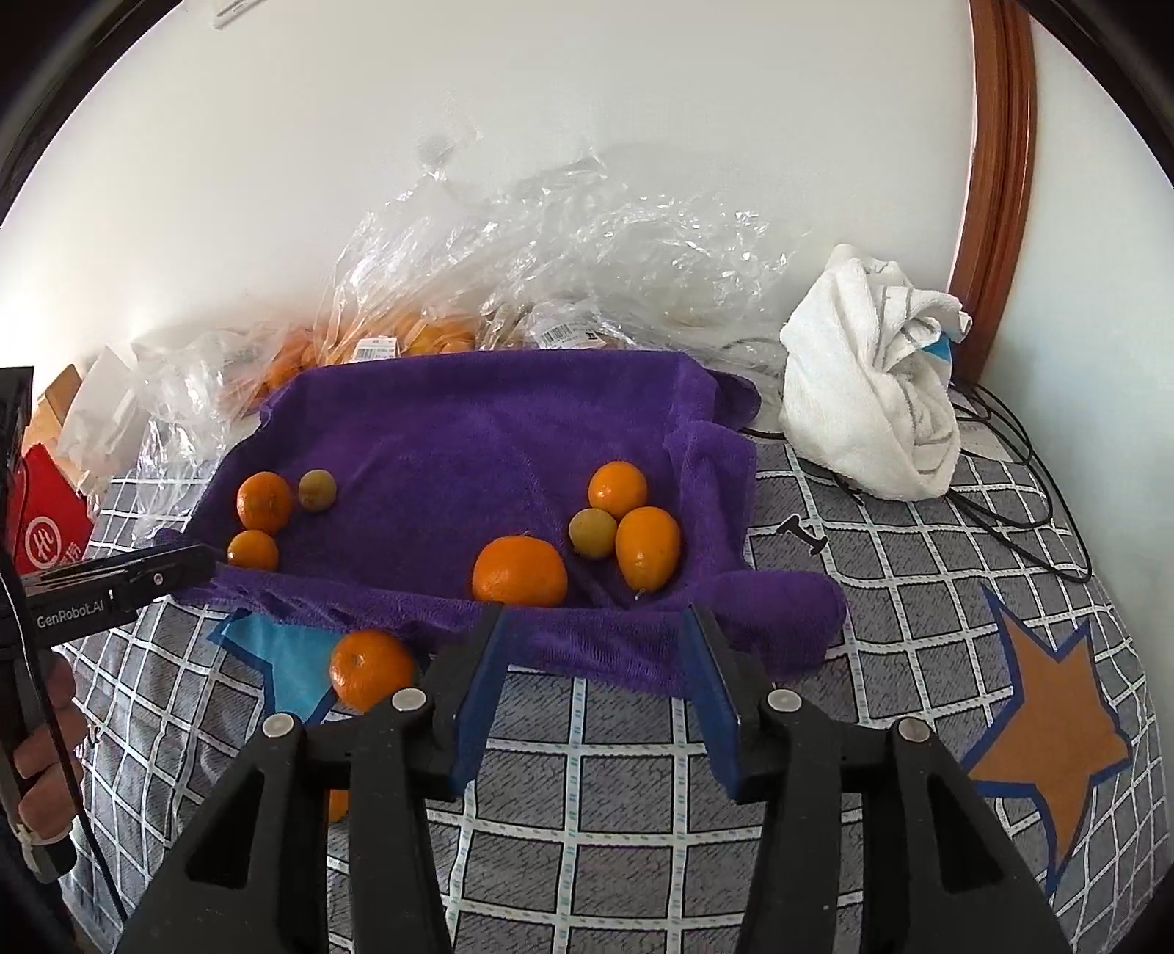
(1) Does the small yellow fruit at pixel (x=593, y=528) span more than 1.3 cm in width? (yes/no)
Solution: Yes.
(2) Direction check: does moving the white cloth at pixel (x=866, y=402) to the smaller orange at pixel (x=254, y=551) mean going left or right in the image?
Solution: left
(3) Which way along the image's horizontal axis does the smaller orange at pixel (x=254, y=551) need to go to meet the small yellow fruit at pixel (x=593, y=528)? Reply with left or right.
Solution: right
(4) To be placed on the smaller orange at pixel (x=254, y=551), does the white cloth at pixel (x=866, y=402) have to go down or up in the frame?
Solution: down
